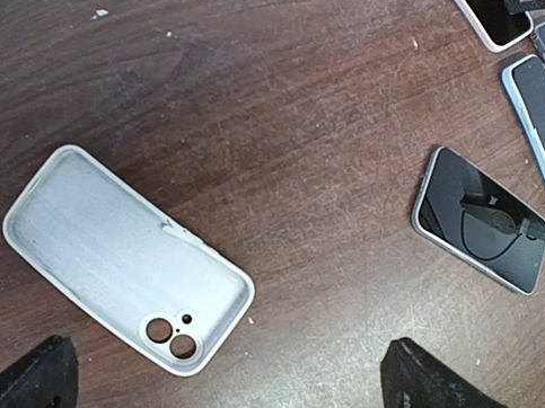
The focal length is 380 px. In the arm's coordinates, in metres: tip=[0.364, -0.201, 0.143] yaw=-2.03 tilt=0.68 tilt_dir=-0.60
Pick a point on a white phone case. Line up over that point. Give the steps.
White phone case: pixel (115, 253)
Going straight down, the gripper lands at: (206, 309)
Gap right in the image ≈ -0.055 m
Gap up in the image ≈ 0.032 m
Image right, in the arm's axes = (cos(yaw), sin(yaw)) = (cos(-2.03), sin(-2.03)) = (-0.443, -0.896)
Image up, in the arm's axes = (-sin(yaw), cos(yaw)) = (0.896, -0.443)
Move = gap right × image right + gap up × image up = -0.055 × (-0.443, -0.896) + 0.032 × (0.896, -0.443) = (0.053, 0.035) m
New position = tip + move = (0.364, -0.201) + (0.053, 0.035) = (0.417, -0.166) m
Length of the move = √(0.053² + 0.035²) = 0.064 m
Already lined up (within 0.02 m)? 0.064 ≥ 0.02, so no
